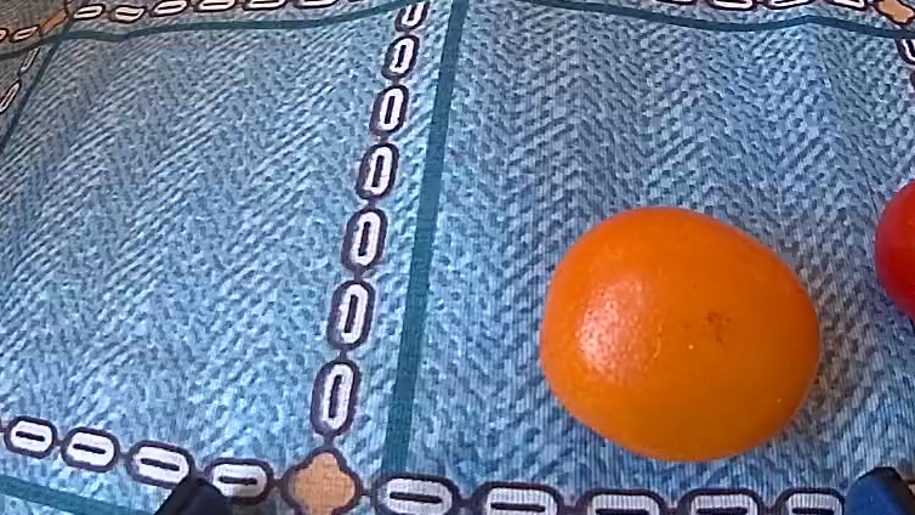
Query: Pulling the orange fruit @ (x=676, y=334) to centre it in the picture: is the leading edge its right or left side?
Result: left
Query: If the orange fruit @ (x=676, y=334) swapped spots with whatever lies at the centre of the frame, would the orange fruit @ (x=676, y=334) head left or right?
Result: left
